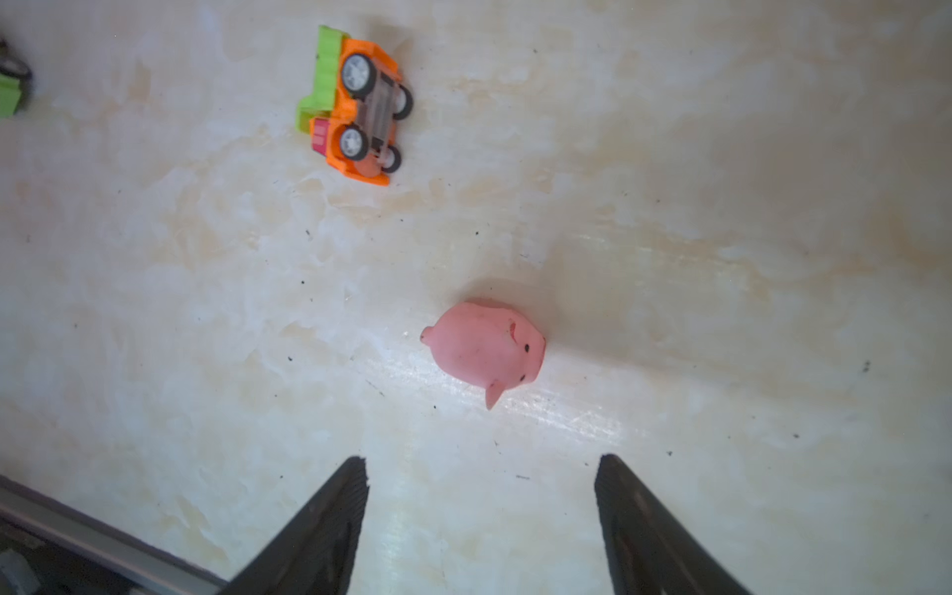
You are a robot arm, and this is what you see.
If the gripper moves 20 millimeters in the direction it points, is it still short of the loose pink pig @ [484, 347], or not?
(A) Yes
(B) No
A
